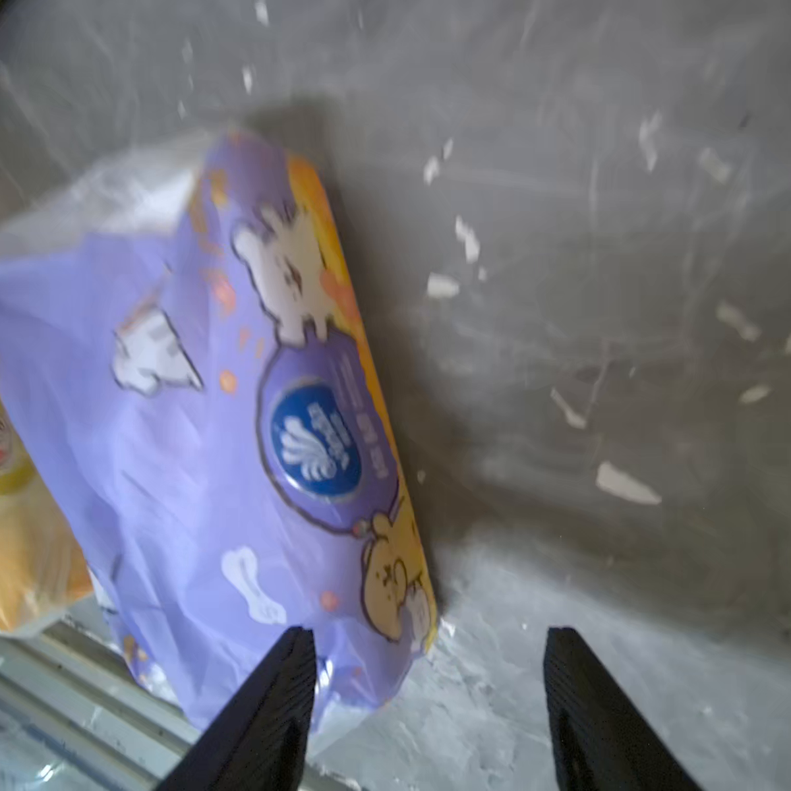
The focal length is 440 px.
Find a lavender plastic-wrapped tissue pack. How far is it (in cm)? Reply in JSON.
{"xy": [178, 358], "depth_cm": 10.7}
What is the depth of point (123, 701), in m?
0.216
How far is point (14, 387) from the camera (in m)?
0.124
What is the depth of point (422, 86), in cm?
12.1
